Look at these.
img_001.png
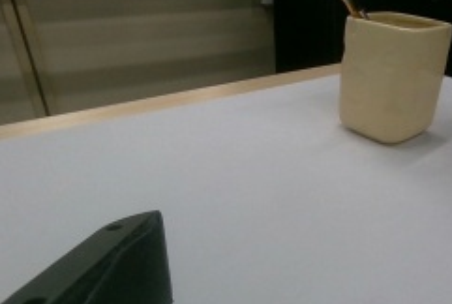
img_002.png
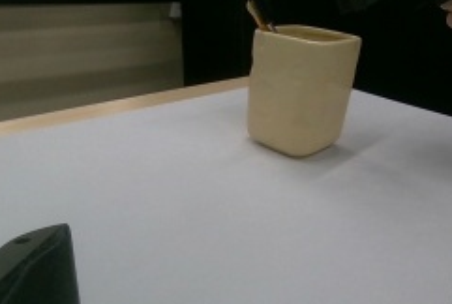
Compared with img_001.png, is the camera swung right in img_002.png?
yes
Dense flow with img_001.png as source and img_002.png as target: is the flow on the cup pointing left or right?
left
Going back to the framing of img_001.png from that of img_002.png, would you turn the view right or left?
left
